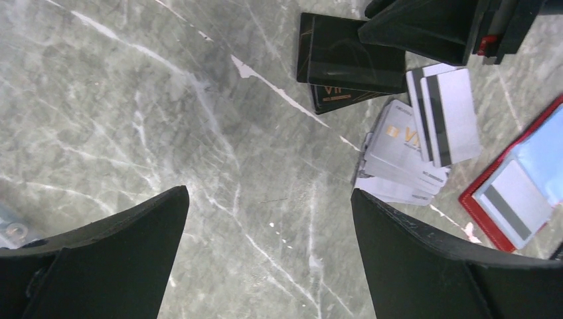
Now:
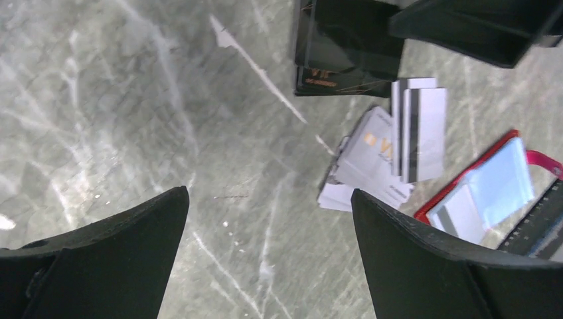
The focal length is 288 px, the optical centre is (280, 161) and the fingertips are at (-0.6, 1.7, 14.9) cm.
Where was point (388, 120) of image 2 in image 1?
[408, 110]
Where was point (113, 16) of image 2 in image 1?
[161, 74]
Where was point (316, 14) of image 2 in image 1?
[314, 37]
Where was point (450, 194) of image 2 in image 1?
[496, 172]
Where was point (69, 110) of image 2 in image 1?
[140, 149]
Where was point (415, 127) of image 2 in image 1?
[439, 111]
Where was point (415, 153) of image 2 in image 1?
[445, 136]
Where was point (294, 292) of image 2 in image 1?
[346, 283]
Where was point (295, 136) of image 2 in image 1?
[320, 140]
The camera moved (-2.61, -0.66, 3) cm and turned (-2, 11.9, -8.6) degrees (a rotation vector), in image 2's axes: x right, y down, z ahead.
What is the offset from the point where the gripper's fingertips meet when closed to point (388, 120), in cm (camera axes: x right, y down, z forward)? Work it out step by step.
Same point in image 1: (408, 110)
Lens distortion: small
With the camera's turn undone = (408, 110) rotated by (2, -11.9, 8.6) degrees = (349, 118)
Disparity in x = 349 - 388 = -39 px
Pixels from centre = 349 - 280 = 69 px
Depth = (focal length * move right - pixels from centre * move ahead) / disparity = (288 * (-2.61) - 69 * 3) / (-39) = (-751.68 - 207) / (-39) = -958.68 / (-39) = 24.6 cm
Right of the camera = (x - centre x) * depth / focal length = (388 - 280) * 24.6 / 288 = 9.2 cm
Down from the camera = (y - centre y) * depth / focal length = (120 - 161) * 24.6 / 288 = -3.5 cm
From the fingertips = (right, down, depth) - fingertips = (9.2, -3.5, 24.6) - (-0.6, 1.7, 14.9) = (9.8, -5.2, 9.7) cm
Between the fingers? no
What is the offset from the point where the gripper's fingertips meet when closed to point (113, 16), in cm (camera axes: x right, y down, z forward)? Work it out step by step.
Same point in image 1: (161, 74)
Lens distortion: small, but the parallax is too slight for a reliable depth
Estimated depth: about 16.4 cm
Right of the camera: about -9.7 cm
Down from the camera: about -8.4 cm
From the fingertips = (right, down, depth) - fingertips = (-9.7, -8.4, 16.4) - (-0.6, 1.7, 14.9) = (-9.1, -10.1, 1.5) cm
Between the fingers? no
